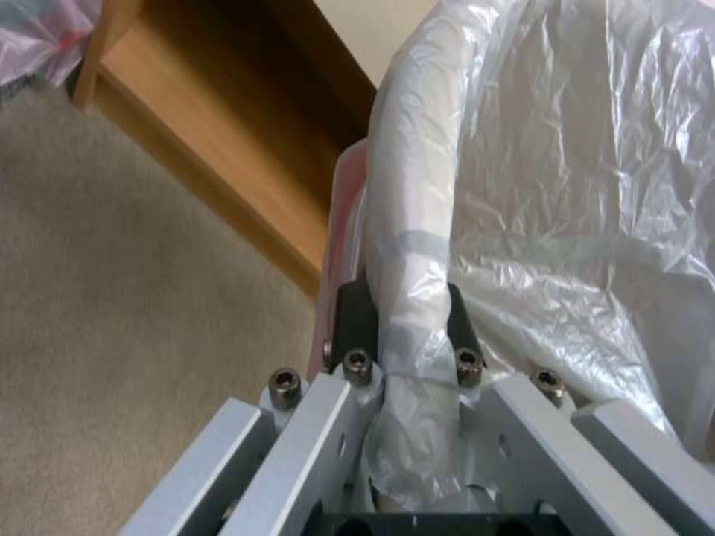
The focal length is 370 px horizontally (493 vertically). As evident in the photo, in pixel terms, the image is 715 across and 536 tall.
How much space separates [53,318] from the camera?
33.1 centimetres

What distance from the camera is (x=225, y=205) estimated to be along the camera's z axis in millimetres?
467

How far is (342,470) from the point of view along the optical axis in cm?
8.5

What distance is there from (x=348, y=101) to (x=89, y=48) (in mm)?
411

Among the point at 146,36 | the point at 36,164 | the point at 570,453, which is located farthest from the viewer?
the point at 146,36

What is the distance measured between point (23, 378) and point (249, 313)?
0.747 feet

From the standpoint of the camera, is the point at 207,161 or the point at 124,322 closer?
the point at 124,322

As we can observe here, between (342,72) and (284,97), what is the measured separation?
0.455 feet

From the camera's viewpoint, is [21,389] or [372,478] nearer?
[372,478]

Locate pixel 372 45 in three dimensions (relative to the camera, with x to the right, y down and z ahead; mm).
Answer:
(13, -146, 316)

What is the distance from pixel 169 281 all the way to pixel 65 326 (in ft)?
0.336

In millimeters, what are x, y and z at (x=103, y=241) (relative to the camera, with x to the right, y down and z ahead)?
(-265, -20, 376)

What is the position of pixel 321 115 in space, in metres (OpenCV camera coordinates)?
(-0.062, -0.194, 0.615)

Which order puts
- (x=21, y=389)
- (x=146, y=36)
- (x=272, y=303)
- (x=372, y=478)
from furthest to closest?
(x=272, y=303) > (x=146, y=36) > (x=21, y=389) > (x=372, y=478)

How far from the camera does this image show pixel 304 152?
1.825ft

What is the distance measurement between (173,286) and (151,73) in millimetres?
179

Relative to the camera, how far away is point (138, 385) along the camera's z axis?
0.368 metres

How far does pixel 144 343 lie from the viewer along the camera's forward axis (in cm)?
38.0

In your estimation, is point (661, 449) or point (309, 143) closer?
point (661, 449)

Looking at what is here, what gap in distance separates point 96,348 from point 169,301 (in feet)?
0.258

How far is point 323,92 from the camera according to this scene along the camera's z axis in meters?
0.637

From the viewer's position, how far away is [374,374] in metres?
0.097

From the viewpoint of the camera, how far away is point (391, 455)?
90 millimetres
